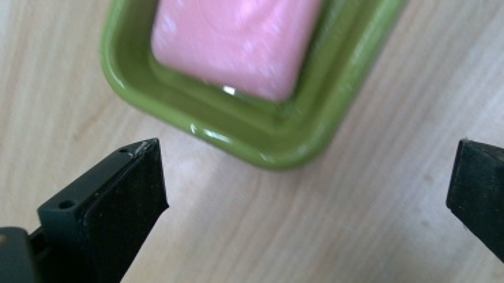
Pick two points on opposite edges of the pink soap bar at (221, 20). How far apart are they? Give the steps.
Physical size ≈ 5.2 cm
Endpoints: (159, 3), (307, 44)
Size in pixels = sqrt((307 - 159)^2 + (44 - 3)^2) = 154 px
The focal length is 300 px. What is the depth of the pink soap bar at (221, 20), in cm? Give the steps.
Depth = focal length * physical size / size in pixels = 300 * 5.2 / 154 = 10.1 cm
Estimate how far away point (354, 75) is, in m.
0.103
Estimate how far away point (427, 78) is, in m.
0.133
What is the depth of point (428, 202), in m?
0.144
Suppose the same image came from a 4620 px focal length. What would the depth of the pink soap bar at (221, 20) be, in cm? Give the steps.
Depth = focal length * physical size / size in pixels = 4620 * 5.2 / 154 = 156.0 cm
